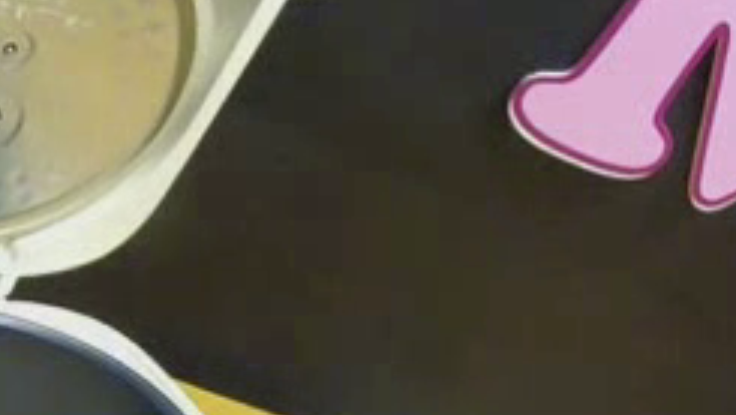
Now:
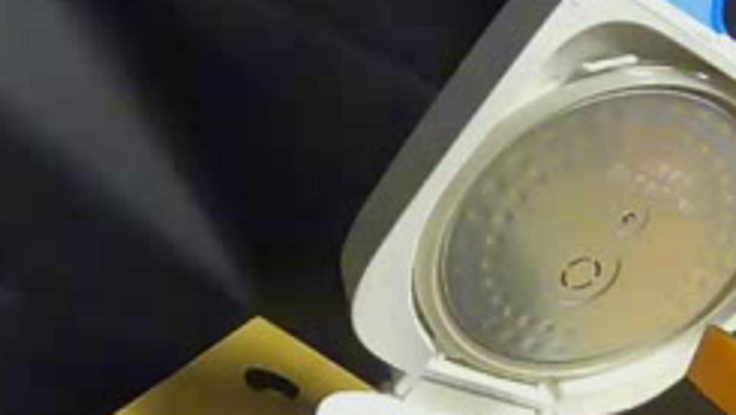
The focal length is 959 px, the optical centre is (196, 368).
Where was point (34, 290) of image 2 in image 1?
out of view
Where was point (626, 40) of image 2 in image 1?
out of view
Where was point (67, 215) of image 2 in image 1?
out of view
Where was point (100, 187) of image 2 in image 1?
out of view
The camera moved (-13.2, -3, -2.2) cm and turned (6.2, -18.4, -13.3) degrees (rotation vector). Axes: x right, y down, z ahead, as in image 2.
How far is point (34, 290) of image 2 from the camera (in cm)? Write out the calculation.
Same point in image 1: out of view, so can't triangulate
Depth by eye: about 82.2 cm
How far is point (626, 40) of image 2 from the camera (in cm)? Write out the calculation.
Same point in image 1: out of view, so can't triangulate
Depth by eye: about 35.7 cm
